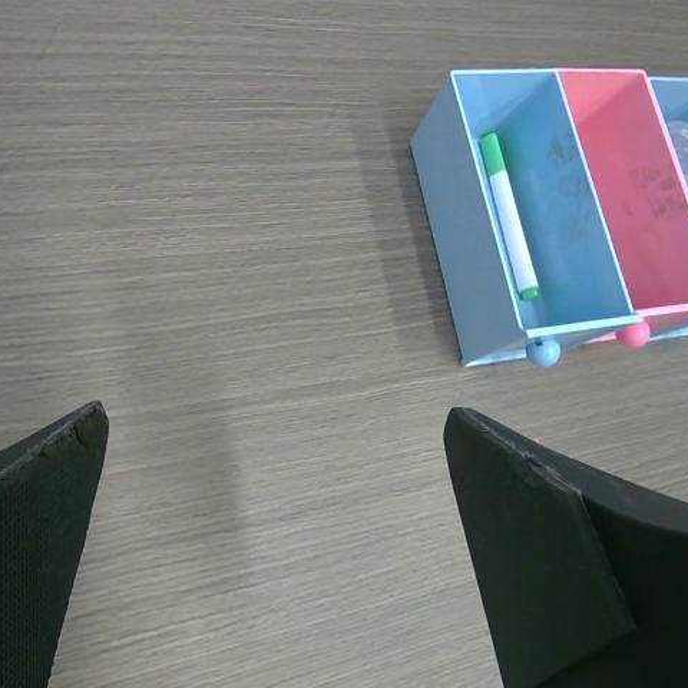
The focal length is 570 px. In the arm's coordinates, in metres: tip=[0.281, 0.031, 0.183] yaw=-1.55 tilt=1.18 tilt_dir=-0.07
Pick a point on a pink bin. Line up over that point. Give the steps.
Pink bin: at (670, 268)
Going straight down, the gripper lands at: (214, 467)
Offset right in the image ~ 0.290 m
Offset up in the image ~ 0.128 m
Image right, in the arm's axes = (cos(yaw), sin(yaw)) = (cos(-1.55), sin(-1.55)) = (0.021, -1.000)
Image up, in the arm's axes = (-sin(yaw), cos(yaw)) = (1.000, 0.021)
Move = offset right * image right + offset up * image up = 0.290 * (0.021, -1.000) + 0.128 * (1.000, 0.021) = (0.134, -0.287) m
New position = tip + move = (0.281, 0.031) + (0.134, -0.287) = (0.415, -0.256) m
Length of the move = sqrt(0.134**2 + (-0.287)**2) = 0.317 m
Lined up already (within 0.02 m)? 0.317 >= 0.02, so no
